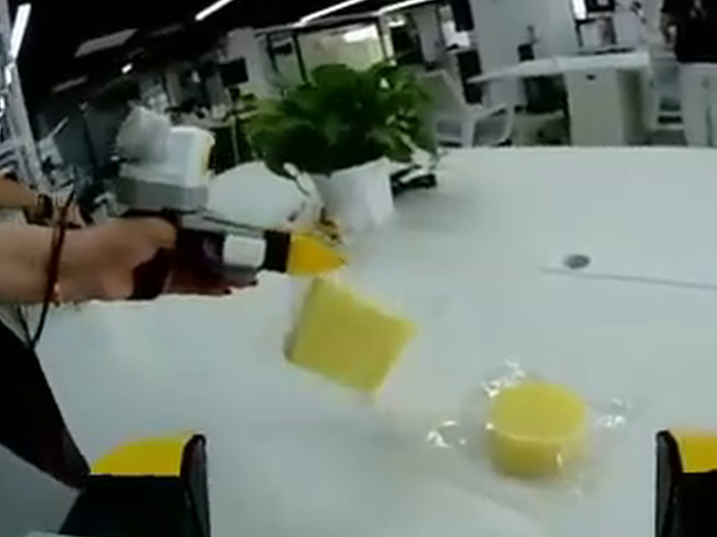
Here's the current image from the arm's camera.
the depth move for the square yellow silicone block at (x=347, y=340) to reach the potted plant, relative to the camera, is farther
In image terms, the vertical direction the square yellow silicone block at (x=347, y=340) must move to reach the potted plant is up.
